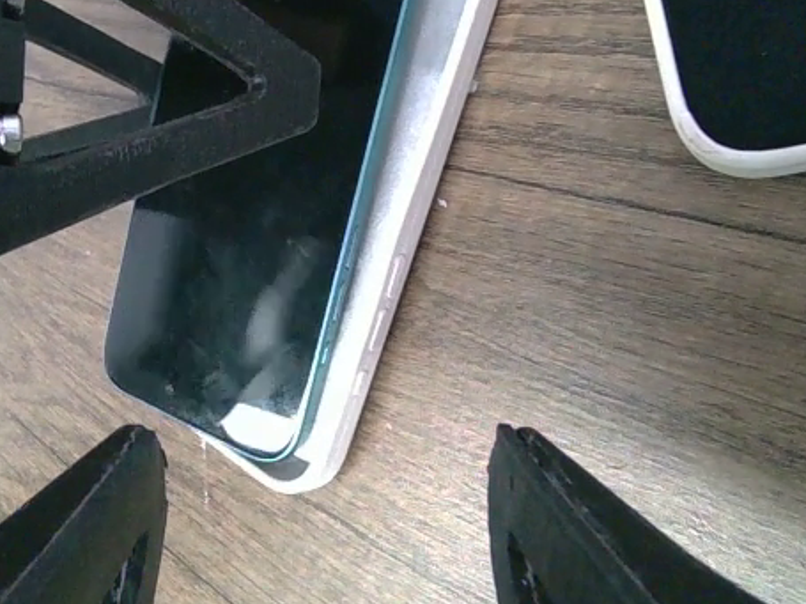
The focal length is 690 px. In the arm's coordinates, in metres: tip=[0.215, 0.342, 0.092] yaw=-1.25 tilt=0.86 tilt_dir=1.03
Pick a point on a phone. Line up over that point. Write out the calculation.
Phone: at (238, 261)
Going straight down, the gripper lands at: (533, 422)
Error right in the picture ~ -0.074 m
Error up in the picture ~ 0.040 m
Picture right, in the arm's axes = (cos(yaw), sin(yaw)) = (cos(-1.25), sin(-1.25)) = (0.315, -0.949)
Picture up, in the arm's axes = (-sin(yaw), cos(yaw)) = (0.949, 0.315)
Move = error right * picture right + error up * picture up = -0.074 * (0.315, -0.949) + 0.040 * (0.949, 0.315) = (0.015, 0.083) m
New position = tip + move = (0.215, 0.342) + (0.015, 0.083) = (0.230, 0.425) m
Length of the move = sqrt(0.015**2 + 0.083**2) = 0.084 m
Lined up to begin with (within 0.02 m)? 0.084 >= 0.02, so no
